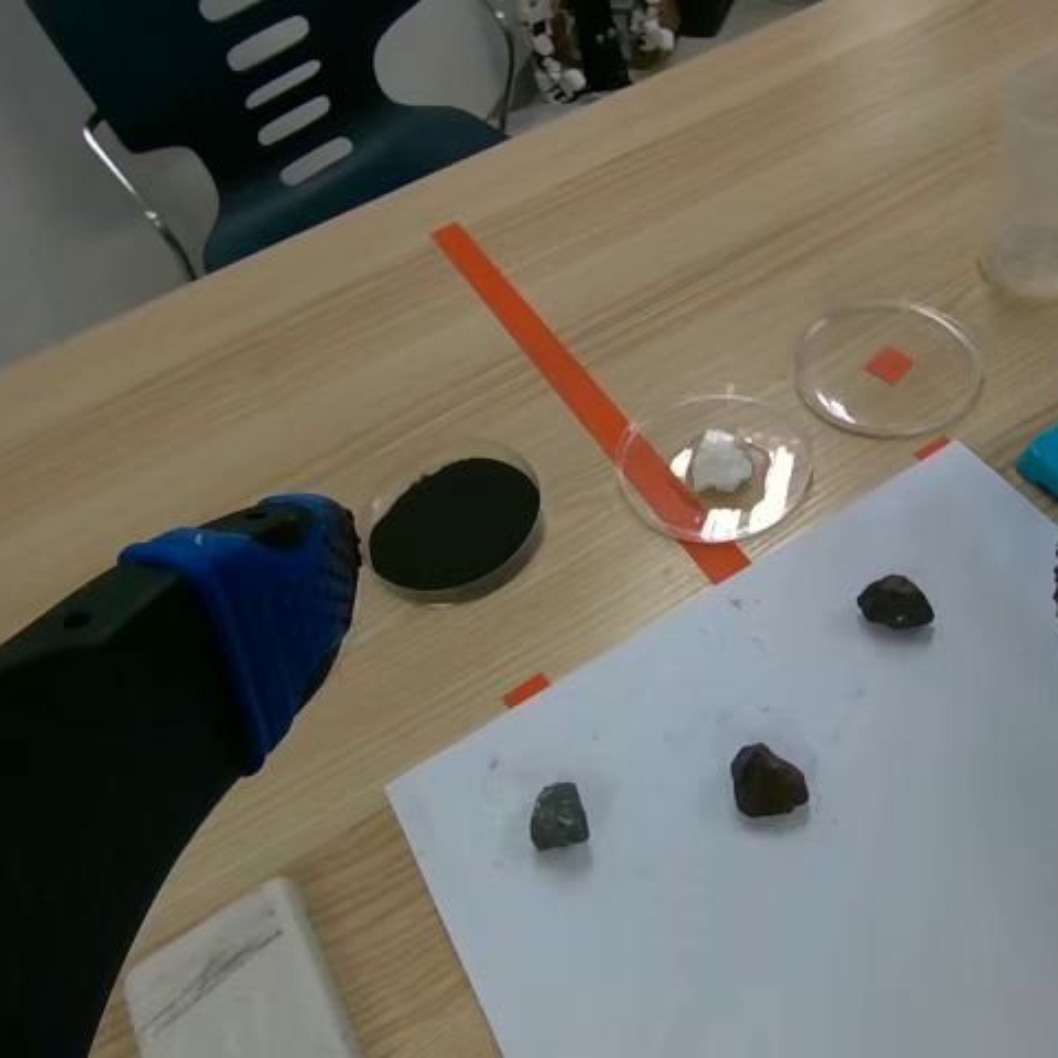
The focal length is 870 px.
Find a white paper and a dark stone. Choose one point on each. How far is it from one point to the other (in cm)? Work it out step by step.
White paper: pixel (997, 882), depth ≈ 29.5 cm
Dark stone: pixel (772, 787), depth ≈ 30.6 cm
Offset in the image plane ≈ 8.1 cm
Depth offset = 30.6 - 29.5 = 1.1 cm
Distance = √(offset in the image plane² + depth offset²) = √(8.1² + 1.1²) = 8.2 cm
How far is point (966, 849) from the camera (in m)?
0.302
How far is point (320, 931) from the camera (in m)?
0.312
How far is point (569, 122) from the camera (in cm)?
60.6
